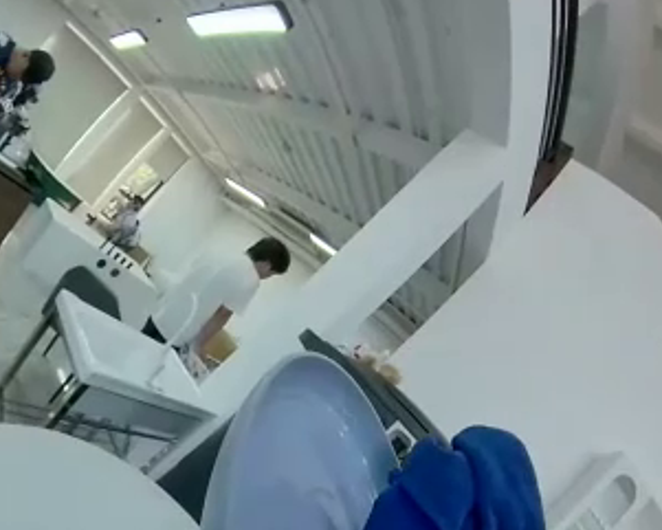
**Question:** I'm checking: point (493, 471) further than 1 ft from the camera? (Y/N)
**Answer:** N

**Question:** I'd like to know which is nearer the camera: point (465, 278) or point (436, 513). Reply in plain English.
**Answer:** It looks like point (436, 513) is nearer.

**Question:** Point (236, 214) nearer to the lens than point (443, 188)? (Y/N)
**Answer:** N

